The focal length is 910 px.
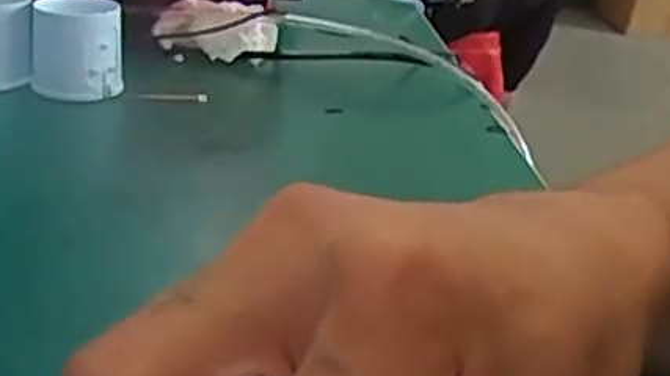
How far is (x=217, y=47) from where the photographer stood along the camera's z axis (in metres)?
0.616

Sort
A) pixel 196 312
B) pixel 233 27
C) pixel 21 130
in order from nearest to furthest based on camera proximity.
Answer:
pixel 196 312
pixel 21 130
pixel 233 27

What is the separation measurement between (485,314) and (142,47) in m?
0.501

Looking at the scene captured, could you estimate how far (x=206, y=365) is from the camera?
154 millimetres

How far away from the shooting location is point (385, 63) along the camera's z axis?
641 millimetres

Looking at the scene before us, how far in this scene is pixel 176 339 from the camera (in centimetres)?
15.1

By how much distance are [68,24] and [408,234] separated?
397mm

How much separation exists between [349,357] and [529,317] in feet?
0.113

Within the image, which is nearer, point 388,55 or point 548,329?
point 548,329

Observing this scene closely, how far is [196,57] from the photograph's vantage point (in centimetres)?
62.2

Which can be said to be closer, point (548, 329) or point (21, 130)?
point (548, 329)

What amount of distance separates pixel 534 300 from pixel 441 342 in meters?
0.021

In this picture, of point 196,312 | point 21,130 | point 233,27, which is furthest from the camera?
point 233,27

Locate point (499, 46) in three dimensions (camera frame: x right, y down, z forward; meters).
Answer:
(0.344, -0.299, 1.949)

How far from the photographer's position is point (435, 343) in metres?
0.148

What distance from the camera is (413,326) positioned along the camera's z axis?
14.7 cm

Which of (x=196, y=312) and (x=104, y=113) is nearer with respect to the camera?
(x=196, y=312)

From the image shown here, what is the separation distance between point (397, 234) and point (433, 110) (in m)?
0.472

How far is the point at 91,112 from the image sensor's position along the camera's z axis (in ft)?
1.677

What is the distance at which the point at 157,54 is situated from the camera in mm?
622

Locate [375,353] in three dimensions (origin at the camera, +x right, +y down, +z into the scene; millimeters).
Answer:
(6, 26, 144)

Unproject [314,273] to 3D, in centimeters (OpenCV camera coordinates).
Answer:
(-0.4, 1.4, 15.6)

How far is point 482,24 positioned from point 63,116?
148.6cm
